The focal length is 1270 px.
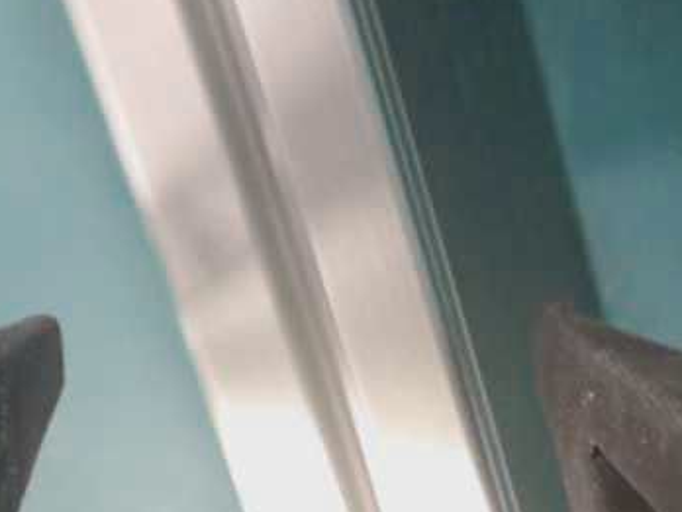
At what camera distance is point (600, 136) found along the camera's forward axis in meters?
0.198

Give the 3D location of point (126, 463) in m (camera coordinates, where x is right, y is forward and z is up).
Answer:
(-0.037, 0.217, -0.036)

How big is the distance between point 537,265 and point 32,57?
0.085 meters

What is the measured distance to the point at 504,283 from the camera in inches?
7.91

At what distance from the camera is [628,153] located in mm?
199

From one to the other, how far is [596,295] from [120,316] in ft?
0.253

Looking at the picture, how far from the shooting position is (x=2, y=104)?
0.200 metres

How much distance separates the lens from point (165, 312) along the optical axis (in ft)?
0.684

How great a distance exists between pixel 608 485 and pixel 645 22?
82 millimetres

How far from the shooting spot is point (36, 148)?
0.202 m

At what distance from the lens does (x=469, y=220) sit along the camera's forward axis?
0.197 metres

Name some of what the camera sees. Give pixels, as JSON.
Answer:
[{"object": "rail", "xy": [298, 379]}]

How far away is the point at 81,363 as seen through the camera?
0.212 meters

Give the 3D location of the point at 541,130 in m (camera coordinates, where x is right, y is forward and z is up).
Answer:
(0.030, 0.197, 0.019)
